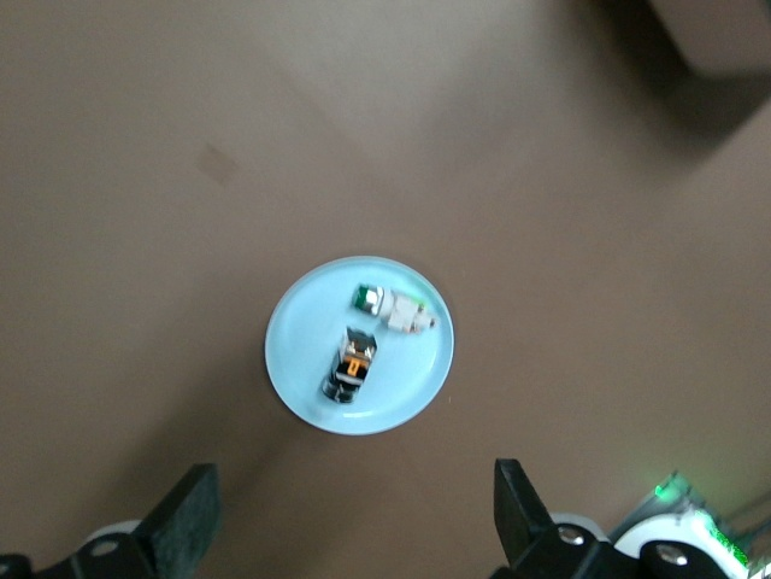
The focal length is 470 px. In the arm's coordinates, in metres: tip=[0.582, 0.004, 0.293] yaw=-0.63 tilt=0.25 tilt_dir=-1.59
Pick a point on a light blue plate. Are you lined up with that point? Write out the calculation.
Light blue plate: pixel (311, 316)
Going straight down, the gripper lands at: (333, 273)
Gap right in the picture ≈ -0.024 m
Gap up in the picture ≈ -0.042 m
Picture right, in the arm's axes = (cos(yaw), sin(yaw)) = (cos(-0.63), sin(-0.63)) = (0.808, -0.589)
Picture up, in the arm's axes = (-sin(yaw), cos(yaw)) = (0.589, 0.808)
Move = gap right * picture right + gap up * picture up = -0.024 * (0.808, -0.589) + (-0.042) * (0.589, 0.808) = (-0.044, -0.020) m
Target = tip + move = (0.582, 0.004) + (-0.044, -0.020) = (0.538, -0.016) m
Length of the move = sqrt((-0.044)^2 + (-0.020)^2) = 0.048 m
Lined up (within 0.02 m)? 0.048 >= 0.02, so no
